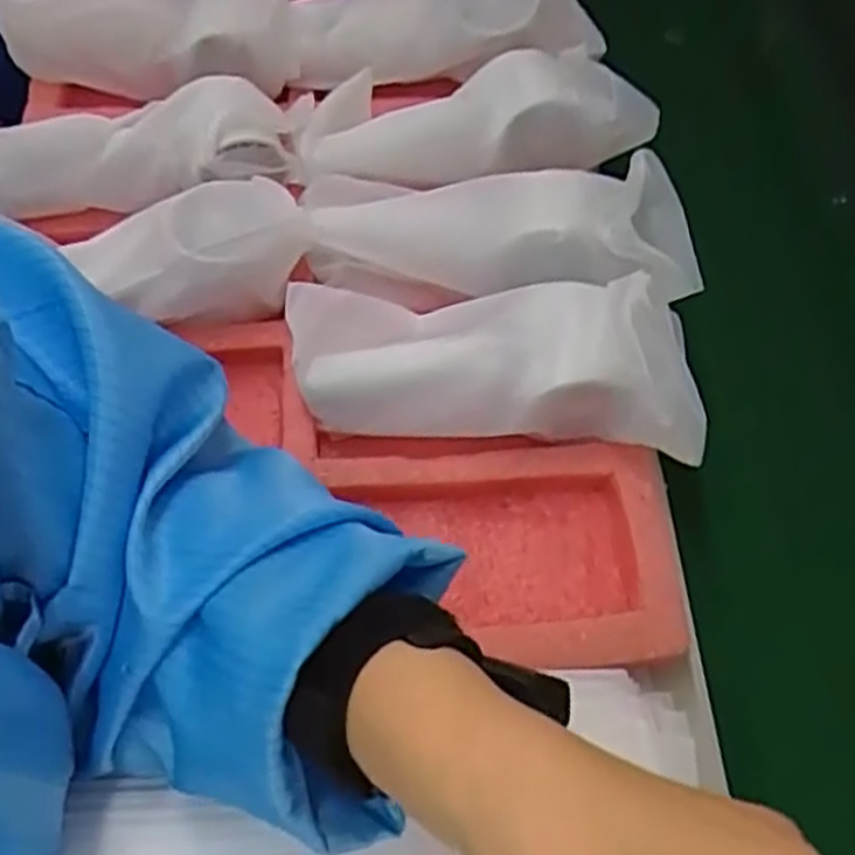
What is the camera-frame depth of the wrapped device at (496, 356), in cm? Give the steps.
Edge pixels: (294, 368), (688, 368)
True size parallel to the image plane: about 18.7 cm
Size in the image = 688 - 294 = 394 px
Focal length: about 880 px
Depth = focal length * true size / size in the image = 880 * 18.7 / 394 = 41.8 cm
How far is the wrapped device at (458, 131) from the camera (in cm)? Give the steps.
Edge pixels: (299, 149), (653, 105)
True size parallel to the image plane: about 19.2 cm
Size in the image = sqrt((653 - 299)^2 + (149 - 105)^2) = 357 px
Depth = focal length * true size / size in the image = 880 * 19.2 / 357 = 47.3 cm
